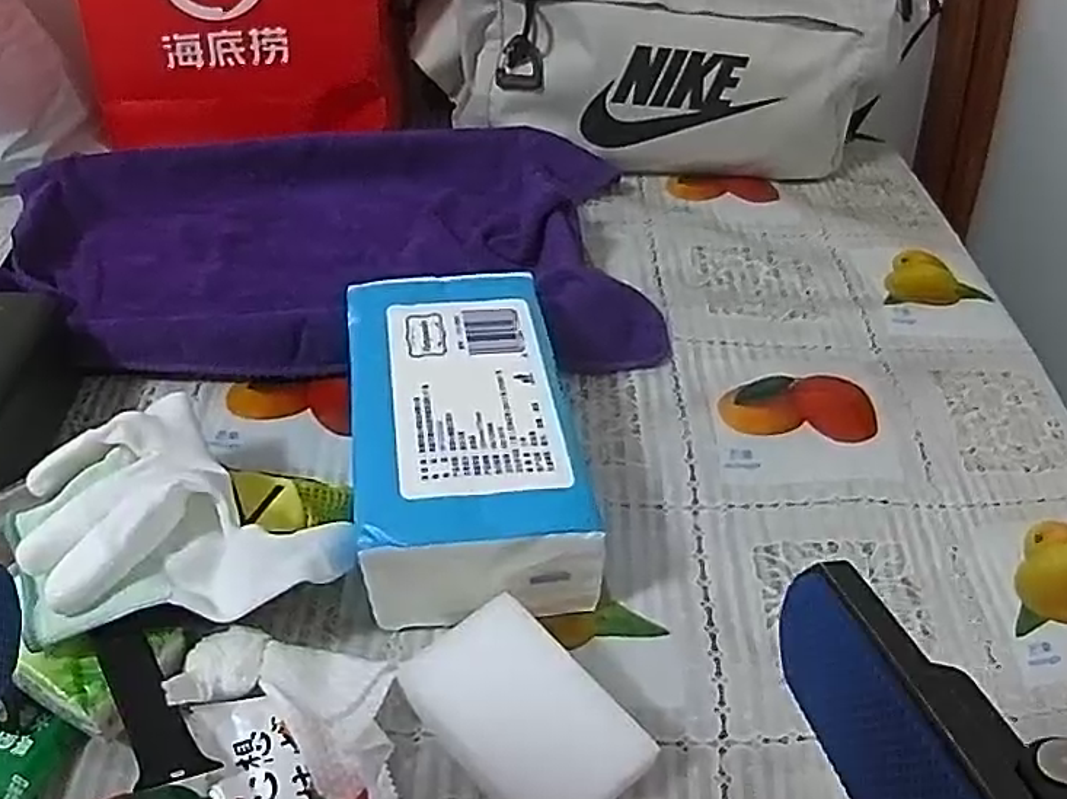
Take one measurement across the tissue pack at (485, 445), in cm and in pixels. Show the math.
Physical size ≈ 8.7 cm
Opposite edges: (353, 458), (579, 437)
Size in pixels = √((579 − 353)² + (458 − 437)²) = 227 px
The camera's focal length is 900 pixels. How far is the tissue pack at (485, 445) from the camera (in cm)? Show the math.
Distance from the camera = focal length × physical size ÷ size in pixels = 900 × 8.7 ÷ 227 = 34.5 cm
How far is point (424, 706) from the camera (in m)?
0.275
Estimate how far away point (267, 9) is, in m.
0.596
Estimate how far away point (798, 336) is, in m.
0.468
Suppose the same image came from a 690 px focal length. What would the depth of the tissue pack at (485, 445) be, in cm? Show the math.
Distance from the camera = focal length × physical size ÷ size in pixels = 690 × 8.7 ÷ 227 = 26.4 cm
